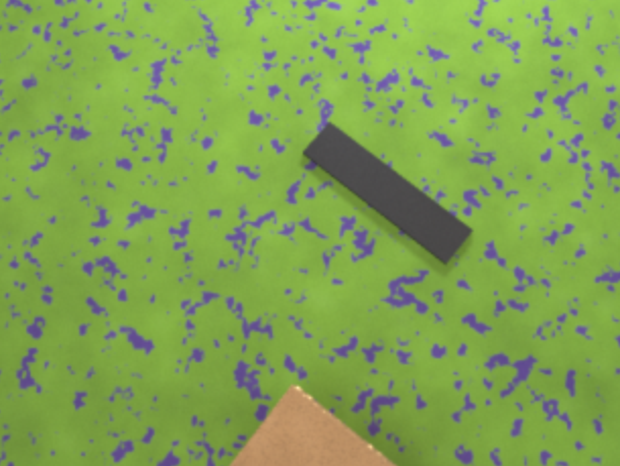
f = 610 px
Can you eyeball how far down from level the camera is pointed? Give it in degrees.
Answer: 75
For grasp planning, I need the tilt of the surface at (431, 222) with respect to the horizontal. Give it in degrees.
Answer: 0
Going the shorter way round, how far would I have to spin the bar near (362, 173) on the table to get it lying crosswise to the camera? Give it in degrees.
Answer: 40
